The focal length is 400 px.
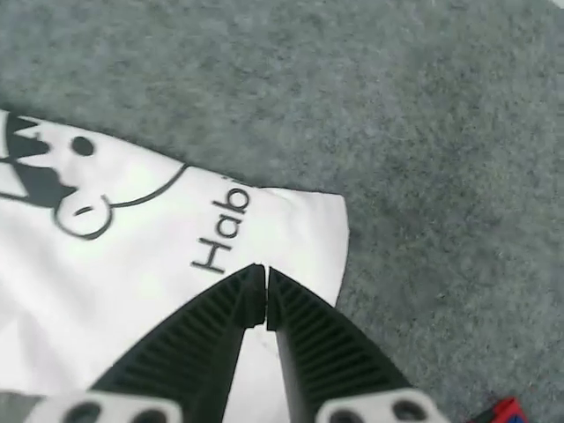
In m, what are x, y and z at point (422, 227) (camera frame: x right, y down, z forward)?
(0.082, 0.010, 0.248)

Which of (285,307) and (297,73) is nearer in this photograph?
(285,307)

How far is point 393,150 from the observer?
9.49 inches

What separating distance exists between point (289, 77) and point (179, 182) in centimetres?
8.6

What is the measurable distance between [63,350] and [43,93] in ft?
0.439

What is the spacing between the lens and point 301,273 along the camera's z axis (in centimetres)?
23.4

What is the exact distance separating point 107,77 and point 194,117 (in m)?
0.048

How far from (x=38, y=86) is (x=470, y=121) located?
0.246 metres

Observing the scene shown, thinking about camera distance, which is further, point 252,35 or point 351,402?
point 252,35

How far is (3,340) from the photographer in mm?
204

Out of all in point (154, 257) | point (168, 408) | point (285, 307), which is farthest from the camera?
point (154, 257)

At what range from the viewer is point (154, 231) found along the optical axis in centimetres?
21.7

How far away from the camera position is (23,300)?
0.203 metres

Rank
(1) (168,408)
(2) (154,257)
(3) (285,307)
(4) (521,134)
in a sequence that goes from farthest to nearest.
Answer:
(4) (521,134) > (2) (154,257) > (3) (285,307) > (1) (168,408)

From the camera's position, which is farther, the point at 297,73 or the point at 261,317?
the point at 297,73

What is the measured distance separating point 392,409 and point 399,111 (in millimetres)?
200

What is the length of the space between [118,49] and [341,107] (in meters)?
0.125

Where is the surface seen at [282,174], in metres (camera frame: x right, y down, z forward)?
(-0.005, -0.021, 0.229)

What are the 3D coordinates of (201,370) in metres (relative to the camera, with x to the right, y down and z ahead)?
(-0.019, 0.034, 0.086)

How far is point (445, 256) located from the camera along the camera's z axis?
252 mm

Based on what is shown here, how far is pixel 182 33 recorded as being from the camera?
21.5cm

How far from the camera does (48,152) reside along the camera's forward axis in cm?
19.5

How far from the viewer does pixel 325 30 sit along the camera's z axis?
0.230 m
